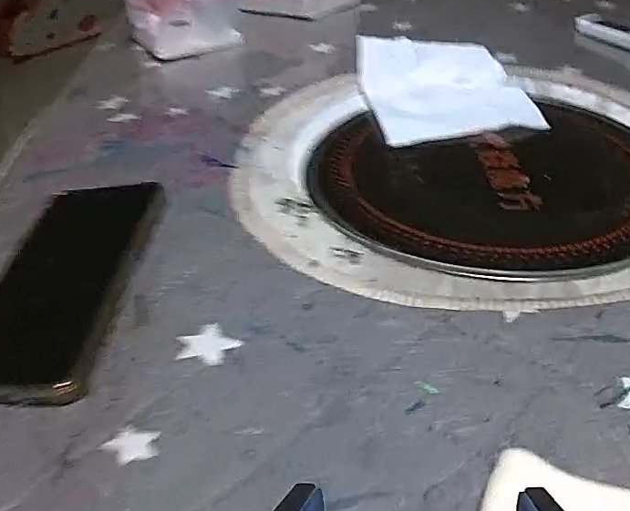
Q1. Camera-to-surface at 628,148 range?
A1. 0.421 m.

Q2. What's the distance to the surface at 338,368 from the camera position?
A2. 0.270 m.

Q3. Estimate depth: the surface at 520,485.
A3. 0.210 m.

